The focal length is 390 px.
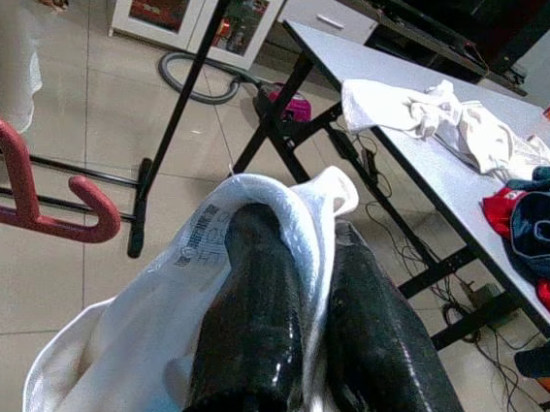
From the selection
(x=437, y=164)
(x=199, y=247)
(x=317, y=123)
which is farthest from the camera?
(x=317, y=123)

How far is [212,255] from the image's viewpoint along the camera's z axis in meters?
0.11

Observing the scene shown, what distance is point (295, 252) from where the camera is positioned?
69mm

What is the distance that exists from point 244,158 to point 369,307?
3.061ft

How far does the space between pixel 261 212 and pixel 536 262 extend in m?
0.56

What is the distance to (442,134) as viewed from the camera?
72.5 cm

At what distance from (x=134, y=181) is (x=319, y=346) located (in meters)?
1.22

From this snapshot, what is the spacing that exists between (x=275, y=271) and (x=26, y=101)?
1049 millimetres

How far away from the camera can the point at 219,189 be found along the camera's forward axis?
0.10 m

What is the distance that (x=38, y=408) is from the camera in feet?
0.47

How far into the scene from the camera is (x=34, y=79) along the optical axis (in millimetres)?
882

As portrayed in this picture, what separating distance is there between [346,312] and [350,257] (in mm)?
12

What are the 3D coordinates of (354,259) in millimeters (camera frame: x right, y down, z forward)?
(15, 10, 73)

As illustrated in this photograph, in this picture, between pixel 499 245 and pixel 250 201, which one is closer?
pixel 250 201

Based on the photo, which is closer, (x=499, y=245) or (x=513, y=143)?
(x=499, y=245)

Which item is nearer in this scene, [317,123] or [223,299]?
[223,299]

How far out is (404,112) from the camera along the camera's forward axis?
27.49 inches

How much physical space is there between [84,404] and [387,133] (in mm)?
600

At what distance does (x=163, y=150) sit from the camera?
3.350ft

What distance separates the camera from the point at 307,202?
0.08m

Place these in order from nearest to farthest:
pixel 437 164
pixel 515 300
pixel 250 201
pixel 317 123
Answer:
pixel 250 201, pixel 515 300, pixel 437 164, pixel 317 123

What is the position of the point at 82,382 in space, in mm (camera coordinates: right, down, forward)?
(-67, 62, 137)

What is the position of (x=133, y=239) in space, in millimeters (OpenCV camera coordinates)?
(-379, 91, 1043)
